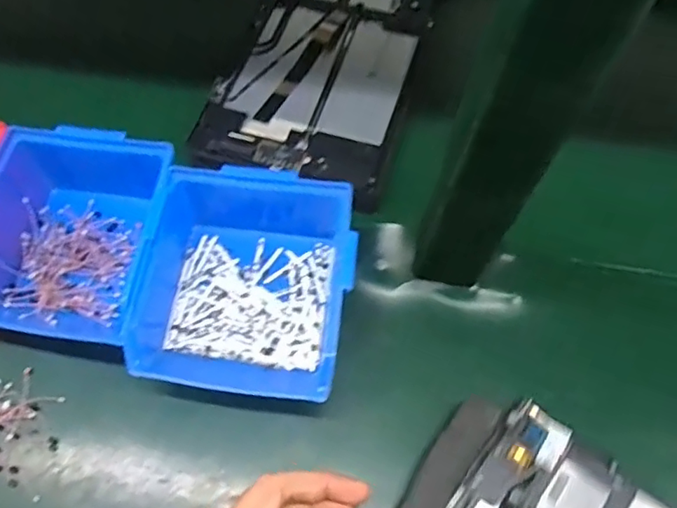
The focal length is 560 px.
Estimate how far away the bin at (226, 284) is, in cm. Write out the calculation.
Edges: (262, 169), (223, 392)
True span: about 14.7 cm
Apparent span = sqrt((262 - 223)^2 + (392 - 169)^2) = 226 px
Depth = focal length * true span / apparent span = 560 * 14.7 / 226 = 36.4 cm
